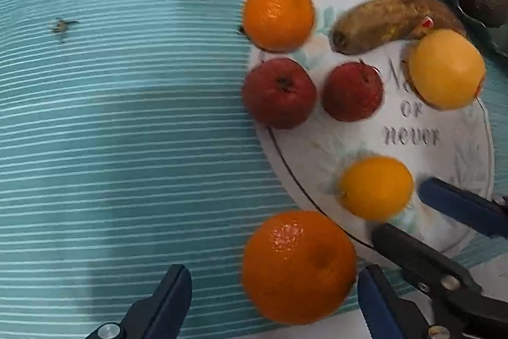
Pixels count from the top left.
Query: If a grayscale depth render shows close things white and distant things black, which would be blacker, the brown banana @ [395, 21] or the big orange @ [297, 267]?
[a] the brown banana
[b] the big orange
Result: a
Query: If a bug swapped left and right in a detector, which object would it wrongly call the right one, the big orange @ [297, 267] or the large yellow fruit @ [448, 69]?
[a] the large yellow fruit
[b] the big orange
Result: b
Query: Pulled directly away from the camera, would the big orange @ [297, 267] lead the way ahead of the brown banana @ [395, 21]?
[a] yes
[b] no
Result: b
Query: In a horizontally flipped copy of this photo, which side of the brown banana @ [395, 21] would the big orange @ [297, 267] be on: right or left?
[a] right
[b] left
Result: a
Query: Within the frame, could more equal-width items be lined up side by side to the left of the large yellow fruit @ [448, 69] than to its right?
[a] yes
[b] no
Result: a
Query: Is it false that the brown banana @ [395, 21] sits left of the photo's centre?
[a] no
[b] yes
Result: b
